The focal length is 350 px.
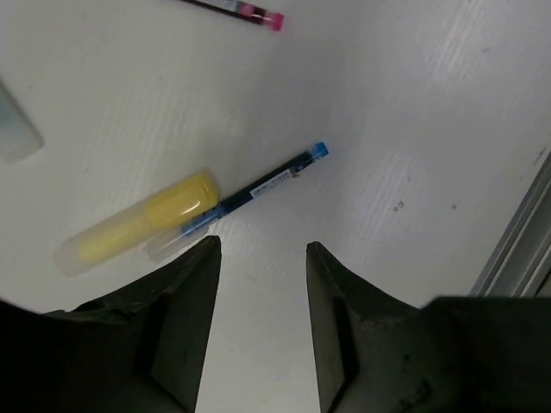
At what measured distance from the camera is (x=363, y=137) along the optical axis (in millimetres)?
229

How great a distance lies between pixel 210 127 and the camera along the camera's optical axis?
0.730ft

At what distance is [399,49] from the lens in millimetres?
217

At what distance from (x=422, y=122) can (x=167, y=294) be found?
0.20m

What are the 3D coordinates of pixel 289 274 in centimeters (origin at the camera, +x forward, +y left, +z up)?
(24.9, -1.0, -4.9)

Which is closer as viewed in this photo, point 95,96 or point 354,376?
point 354,376

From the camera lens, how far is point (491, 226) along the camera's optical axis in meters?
0.25

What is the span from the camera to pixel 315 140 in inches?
8.97

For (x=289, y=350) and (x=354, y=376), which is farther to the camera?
(x=289, y=350)

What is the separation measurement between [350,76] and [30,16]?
0.20 m

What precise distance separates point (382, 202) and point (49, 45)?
0.766 ft

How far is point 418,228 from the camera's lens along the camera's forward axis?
246 mm

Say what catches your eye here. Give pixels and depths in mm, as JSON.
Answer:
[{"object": "blue-capped pen", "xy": [258, 190], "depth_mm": 227}, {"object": "desk", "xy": [416, 127], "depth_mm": 229}, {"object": "yellow marker", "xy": [139, 225], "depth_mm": 224}]

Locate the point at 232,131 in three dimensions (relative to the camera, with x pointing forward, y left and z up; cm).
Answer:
(22.4, 2.8, 4.8)

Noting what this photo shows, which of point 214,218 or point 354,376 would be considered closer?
point 354,376

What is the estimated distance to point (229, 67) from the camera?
0.704 feet

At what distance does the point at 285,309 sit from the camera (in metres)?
0.26

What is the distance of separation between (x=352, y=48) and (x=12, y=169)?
9.13 inches
